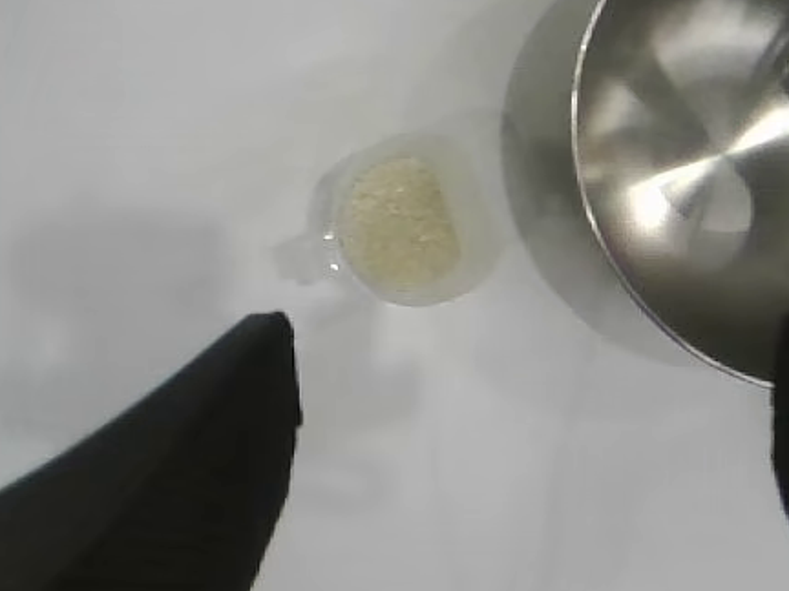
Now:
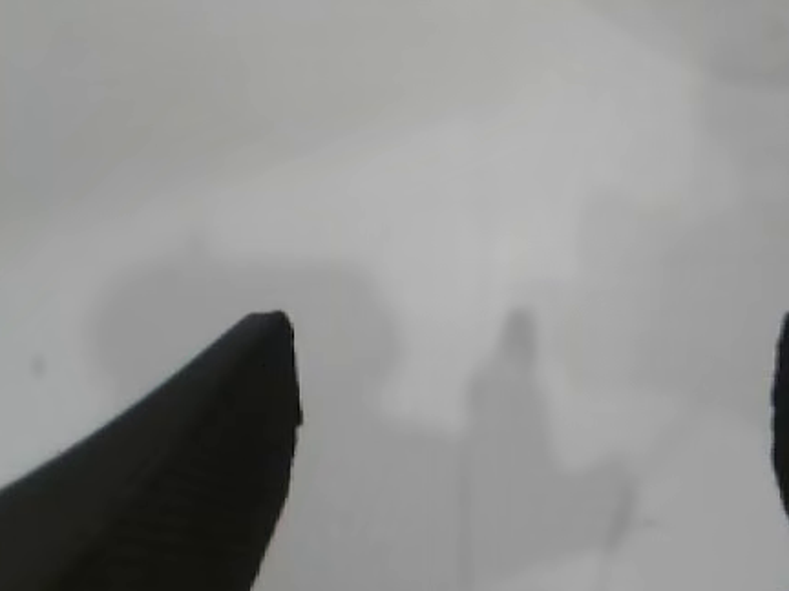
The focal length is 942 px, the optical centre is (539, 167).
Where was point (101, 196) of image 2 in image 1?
hidden
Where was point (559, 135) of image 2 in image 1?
[464, 487]
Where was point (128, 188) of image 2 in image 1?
hidden
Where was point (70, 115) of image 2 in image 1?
hidden
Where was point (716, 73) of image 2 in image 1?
[575, 423]
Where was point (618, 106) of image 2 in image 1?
[505, 459]
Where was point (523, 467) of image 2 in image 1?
out of view
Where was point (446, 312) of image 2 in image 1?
out of view
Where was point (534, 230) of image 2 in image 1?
[449, 562]
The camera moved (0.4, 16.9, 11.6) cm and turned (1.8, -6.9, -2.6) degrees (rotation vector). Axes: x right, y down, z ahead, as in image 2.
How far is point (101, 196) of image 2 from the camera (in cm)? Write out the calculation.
In image 1: hidden, so can't triangulate
Depth by eye ≈ 28.4 cm
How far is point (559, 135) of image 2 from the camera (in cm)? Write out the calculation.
In image 1: (464, 487)
Lens distortion: small
With the camera's turn undone = (464, 487) rotated by (-1.8, 6.9, 2.6) degrees = (562, 518)
Parallax in y = 518 - 135 = 383 px
Pixels from centre = 518 - 167 = 351 px
Depth = (focal length · move down - pixels from centre · move ahead) / parallax = (942 · 16.9 - 351 · 11.6) / 383 = (15919.8 - 4071.6) / 383 = 11848.2 / 383 = 30.9 cm
